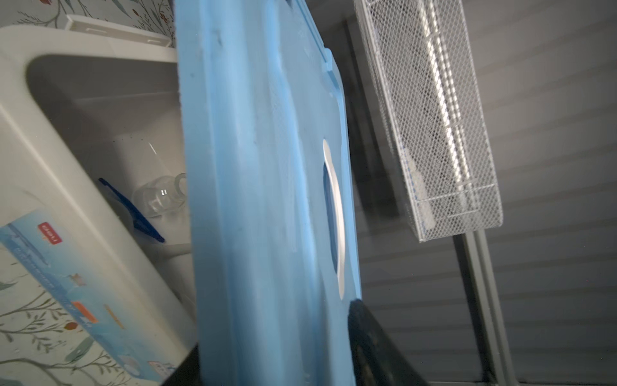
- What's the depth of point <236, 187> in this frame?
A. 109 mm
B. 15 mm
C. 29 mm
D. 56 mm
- D. 56 mm
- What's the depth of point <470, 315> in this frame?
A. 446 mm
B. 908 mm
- A. 446 mm
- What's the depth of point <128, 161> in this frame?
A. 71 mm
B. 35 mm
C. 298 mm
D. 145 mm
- C. 298 mm
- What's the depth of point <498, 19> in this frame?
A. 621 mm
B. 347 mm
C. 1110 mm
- B. 347 mm
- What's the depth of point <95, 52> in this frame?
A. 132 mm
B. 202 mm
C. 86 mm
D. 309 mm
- A. 132 mm
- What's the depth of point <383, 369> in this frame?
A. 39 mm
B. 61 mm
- B. 61 mm
